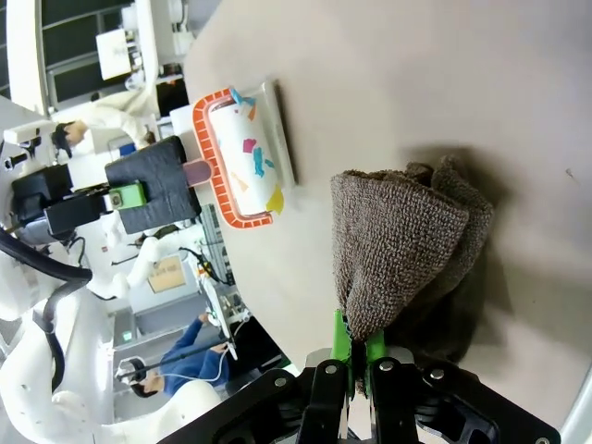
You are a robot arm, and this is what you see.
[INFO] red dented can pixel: not in the image
[INFO] can see the cloth: true
[INFO] the surface at (231, 28) distance from viewpoint: 34.8 cm
[INFO] closer one (the surface at (236, 307), the lint roller): the lint roller
